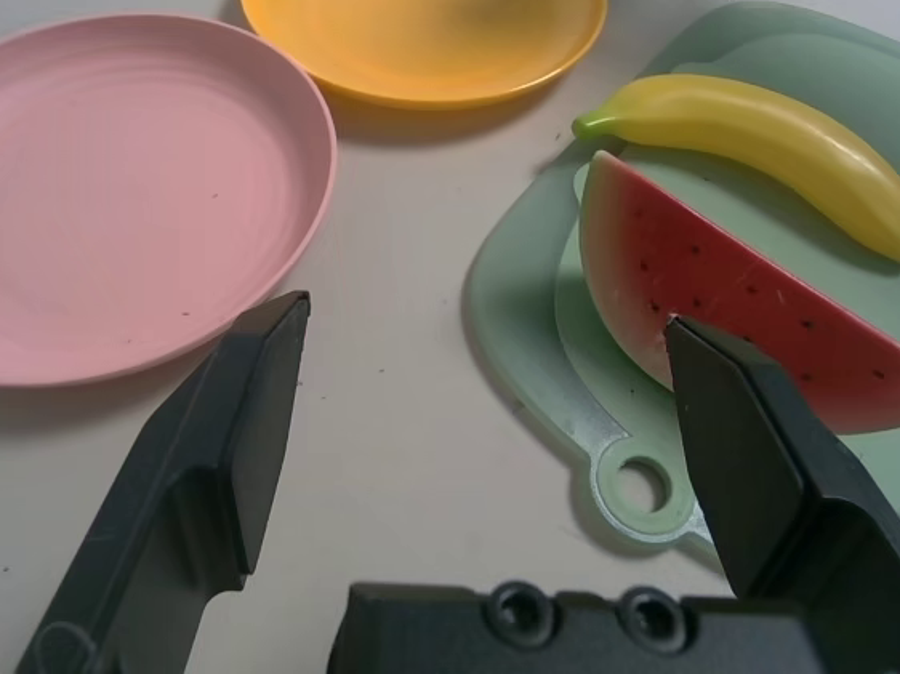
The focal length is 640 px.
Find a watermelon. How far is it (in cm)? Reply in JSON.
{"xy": [740, 308], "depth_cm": 19.5}
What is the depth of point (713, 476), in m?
0.104
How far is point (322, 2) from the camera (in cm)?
35.7
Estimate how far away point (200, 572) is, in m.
0.085
